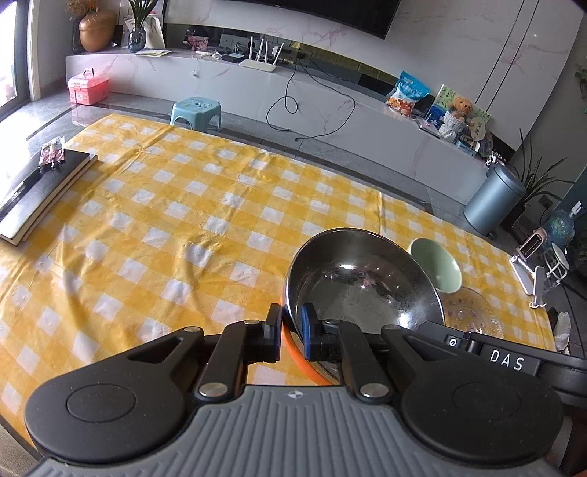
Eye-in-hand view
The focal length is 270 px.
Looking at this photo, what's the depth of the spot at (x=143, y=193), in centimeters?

36.1 cm.

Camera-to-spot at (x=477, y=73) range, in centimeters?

113.8 cm.

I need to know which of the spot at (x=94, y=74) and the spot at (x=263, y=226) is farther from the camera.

The spot at (x=94, y=74).

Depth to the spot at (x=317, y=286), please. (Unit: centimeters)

19.2 cm.

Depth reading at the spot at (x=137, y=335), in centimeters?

23.7 cm.

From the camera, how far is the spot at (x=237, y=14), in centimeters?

119.6 cm.

